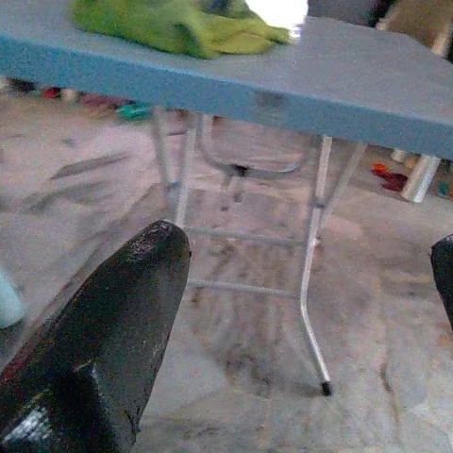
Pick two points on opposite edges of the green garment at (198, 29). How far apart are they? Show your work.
True size ~ 27.3 cm
Edges: (81, 29), (284, 29)
Size in pixels = 284 - 81 = 203 px
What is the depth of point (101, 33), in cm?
42.8
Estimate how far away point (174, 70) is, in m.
0.364
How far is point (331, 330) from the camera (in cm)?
107.6
